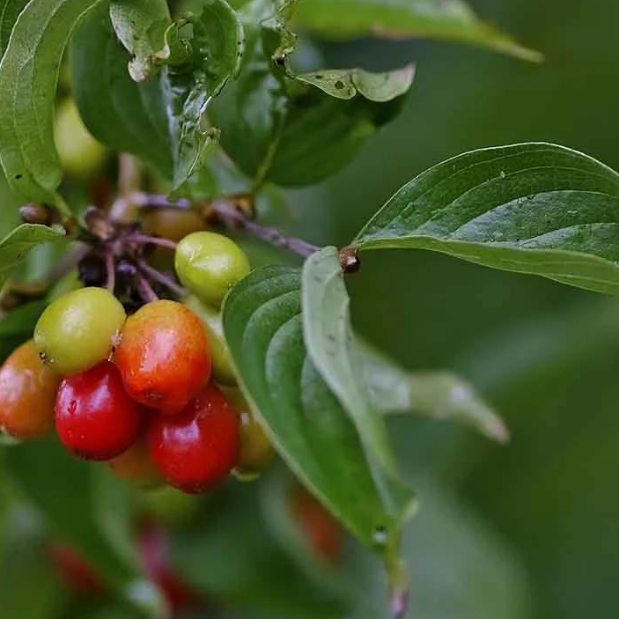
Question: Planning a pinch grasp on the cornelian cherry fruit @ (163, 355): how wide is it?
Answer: approx. 0.015 metres

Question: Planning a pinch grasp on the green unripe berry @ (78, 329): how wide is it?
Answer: approx. 0.012 metres

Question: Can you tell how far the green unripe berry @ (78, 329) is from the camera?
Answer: approx. 0.258 metres

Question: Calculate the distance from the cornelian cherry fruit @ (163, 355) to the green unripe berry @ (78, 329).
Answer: approx. 0.014 metres

